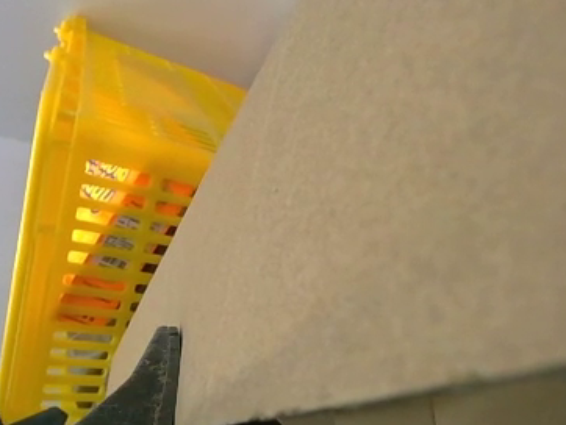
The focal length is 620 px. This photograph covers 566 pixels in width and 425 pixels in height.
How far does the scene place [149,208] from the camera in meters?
0.402

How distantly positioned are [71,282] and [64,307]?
0.063 feet

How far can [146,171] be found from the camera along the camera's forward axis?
392mm

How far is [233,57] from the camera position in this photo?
2.547 feet

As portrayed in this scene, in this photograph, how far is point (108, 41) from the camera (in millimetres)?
662

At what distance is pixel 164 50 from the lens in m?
0.752

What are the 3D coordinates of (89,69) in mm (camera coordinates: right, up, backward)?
(-156, 115, -492)

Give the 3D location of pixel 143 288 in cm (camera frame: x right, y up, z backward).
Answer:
(-10.0, -5.4, -42.6)

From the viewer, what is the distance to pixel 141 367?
0.364ft

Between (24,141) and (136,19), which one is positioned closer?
(136,19)

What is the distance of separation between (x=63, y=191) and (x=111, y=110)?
68 mm

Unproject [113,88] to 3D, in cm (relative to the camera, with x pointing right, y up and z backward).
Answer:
(-12.9, 9.4, -46.4)

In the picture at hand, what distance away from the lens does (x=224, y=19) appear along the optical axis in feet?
2.364

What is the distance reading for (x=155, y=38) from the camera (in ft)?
2.405

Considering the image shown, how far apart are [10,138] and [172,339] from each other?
0.848m

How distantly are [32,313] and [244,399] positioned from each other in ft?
1.109

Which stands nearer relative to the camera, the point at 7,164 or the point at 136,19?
the point at 136,19

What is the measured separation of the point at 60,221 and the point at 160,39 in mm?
419

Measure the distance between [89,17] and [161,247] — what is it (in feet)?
1.280

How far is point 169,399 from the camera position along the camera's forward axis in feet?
0.313
